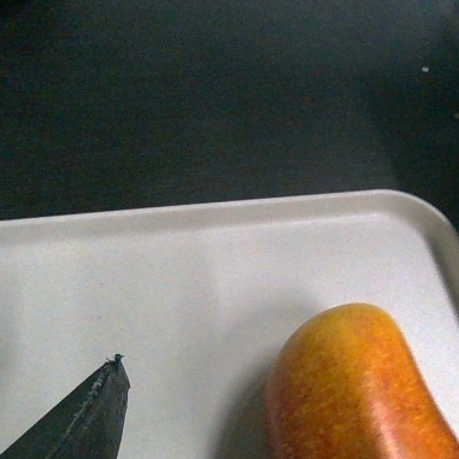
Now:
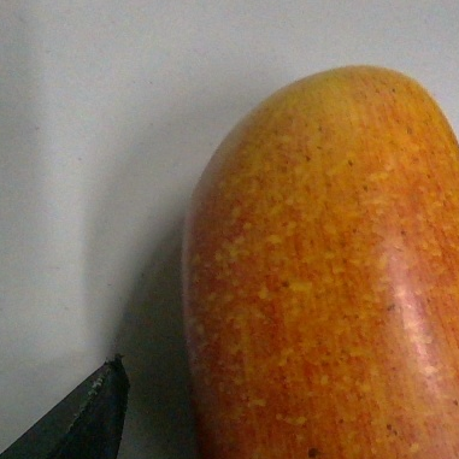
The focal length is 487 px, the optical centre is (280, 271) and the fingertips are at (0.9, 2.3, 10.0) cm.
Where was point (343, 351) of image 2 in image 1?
[360, 456]
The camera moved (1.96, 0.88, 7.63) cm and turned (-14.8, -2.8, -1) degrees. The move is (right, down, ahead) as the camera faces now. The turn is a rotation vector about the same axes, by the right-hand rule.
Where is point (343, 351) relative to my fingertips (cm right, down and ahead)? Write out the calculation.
In image 1: (360, 456)
Lens distortion: small
Without the rotation = (360, 456) rotated by (14.8, 2.8, 1) degrees = (377, 325)
Parallax in x = 377 - 343 = 34 px
Pixels from centre = 377 - 280 = 97 px
Depth = (focal length * move right - pixels from centre * move ahead) / parallax = (487 * 1.96 - 97 * 7.63) / 34 = (954.52 - 740.11) / 34 = 214.41 / 34 = 6.3 cm
Right of the camera = (x - centre x) * depth / focal length = (343 - 280) * 6.3 / 487 = 0.8 cm
Down from the camera = (y - centre y) * depth / focal length = (351 - 271) * 6.3 / 487 = 1.0 cm
Offset = (right, down, depth) - fingertips = (0.8, 1.0, 6.3) - (0.9, 2.3, 10.0) = (-0.1, -1.3, -3.7) cm
Is that point where the fingertips would close? no
